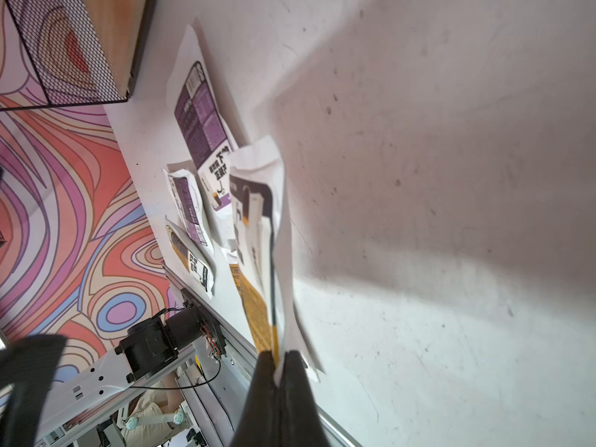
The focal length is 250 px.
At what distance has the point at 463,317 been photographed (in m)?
0.11

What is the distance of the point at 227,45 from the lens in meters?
0.16

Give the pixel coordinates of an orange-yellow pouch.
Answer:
(258, 309)

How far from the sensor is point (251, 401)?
0.07 metres

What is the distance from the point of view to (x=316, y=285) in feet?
0.58

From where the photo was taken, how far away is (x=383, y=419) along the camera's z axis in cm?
17.2

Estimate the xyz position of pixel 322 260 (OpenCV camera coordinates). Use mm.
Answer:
(15, 22, 163)

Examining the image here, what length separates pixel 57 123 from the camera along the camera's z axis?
22.55 inches

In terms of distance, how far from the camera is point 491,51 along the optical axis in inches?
2.90

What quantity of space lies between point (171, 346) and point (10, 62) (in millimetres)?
676

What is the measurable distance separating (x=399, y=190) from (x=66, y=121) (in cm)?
80.3

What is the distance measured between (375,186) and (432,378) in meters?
0.10

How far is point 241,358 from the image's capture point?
0.40 metres

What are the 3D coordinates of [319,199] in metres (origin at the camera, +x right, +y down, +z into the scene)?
(0.012, -0.013, 0.145)

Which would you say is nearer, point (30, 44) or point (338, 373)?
point (338, 373)

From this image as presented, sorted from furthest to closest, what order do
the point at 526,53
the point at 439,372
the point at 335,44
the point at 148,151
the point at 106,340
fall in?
the point at 106,340 → the point at 148,151 → the point at 439,372 → the point at 335,44 → the point at 526,53

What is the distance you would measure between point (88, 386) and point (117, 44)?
0.46 metres

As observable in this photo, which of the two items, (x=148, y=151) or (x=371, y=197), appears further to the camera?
(x=148, y=151)
